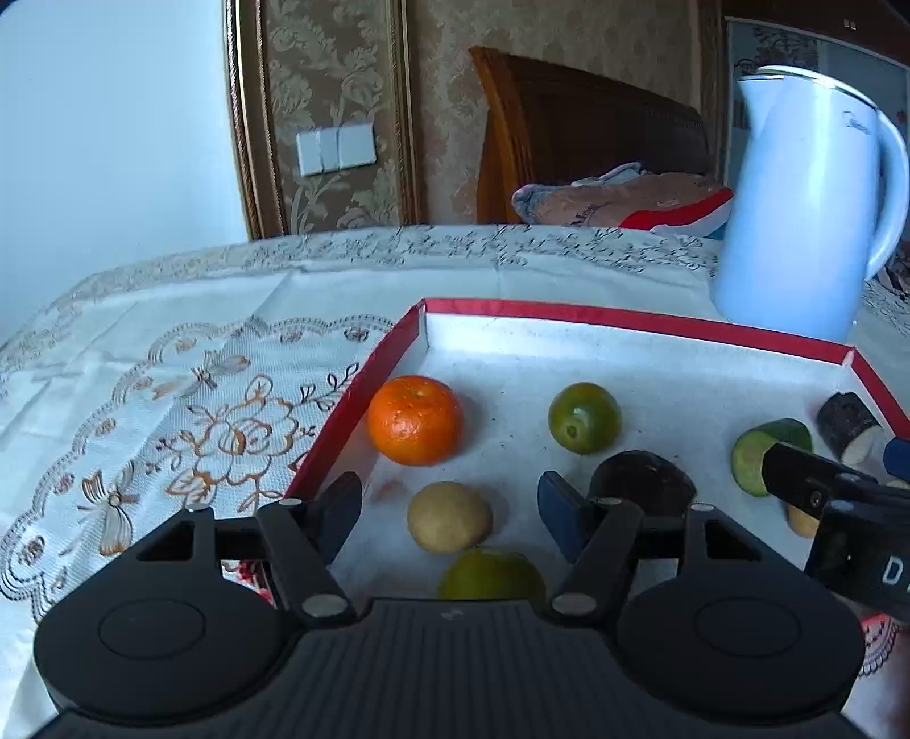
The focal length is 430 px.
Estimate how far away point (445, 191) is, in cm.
104.4
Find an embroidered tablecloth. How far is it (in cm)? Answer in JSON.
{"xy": [170, 398], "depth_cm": 24.0}
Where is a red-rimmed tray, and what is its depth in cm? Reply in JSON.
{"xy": [625, 318], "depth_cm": 23.5}
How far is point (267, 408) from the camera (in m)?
0.229
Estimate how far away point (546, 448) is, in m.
0.195
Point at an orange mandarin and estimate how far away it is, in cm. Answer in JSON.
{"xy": [414, 419], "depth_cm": 17.2}
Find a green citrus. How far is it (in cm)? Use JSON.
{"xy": [584, 418], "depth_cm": 17.7}
